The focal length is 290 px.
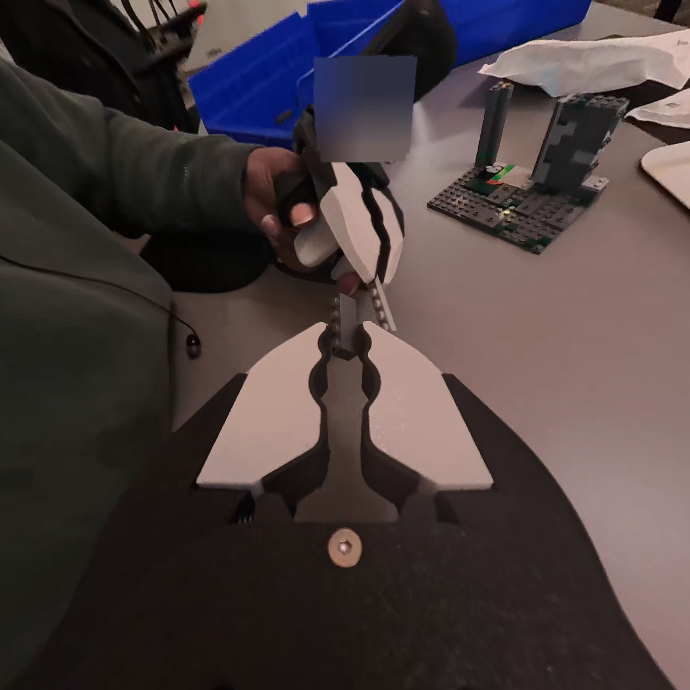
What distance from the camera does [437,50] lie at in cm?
17.5

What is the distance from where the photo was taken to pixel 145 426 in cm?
21.2

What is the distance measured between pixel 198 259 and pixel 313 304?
150mm

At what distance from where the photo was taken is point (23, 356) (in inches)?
6.26

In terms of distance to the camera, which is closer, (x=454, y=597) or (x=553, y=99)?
(x=454, y=597)

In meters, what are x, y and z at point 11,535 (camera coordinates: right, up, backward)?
(-0.160, -0.091, -0.139)

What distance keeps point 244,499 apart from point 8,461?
0.167 metres

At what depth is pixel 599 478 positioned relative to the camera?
16.9 cm

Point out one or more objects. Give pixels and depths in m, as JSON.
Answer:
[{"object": "blue bin", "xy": [261, 74], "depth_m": 0.473}, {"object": "white tray", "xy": [668, 171], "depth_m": 0.272}, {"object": "green sleeve", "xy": [112, 168], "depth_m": 0.301}, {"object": "partly built model", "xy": [523, 194], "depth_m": 0.295}, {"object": "dark grey studded brick", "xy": [347, 321], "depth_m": 0.137}]

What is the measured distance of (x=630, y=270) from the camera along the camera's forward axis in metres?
0.232

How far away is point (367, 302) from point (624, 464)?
0.199m

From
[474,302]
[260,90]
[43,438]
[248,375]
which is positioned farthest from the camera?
[260,90]

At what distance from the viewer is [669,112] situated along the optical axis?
1.022 feet

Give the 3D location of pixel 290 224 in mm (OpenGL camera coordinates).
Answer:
(-36, 80, -191)

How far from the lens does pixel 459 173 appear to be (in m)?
0.340

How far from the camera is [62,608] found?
0.510 feet

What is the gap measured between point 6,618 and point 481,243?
394 millimetres

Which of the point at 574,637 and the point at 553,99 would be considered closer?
the point at 574,637
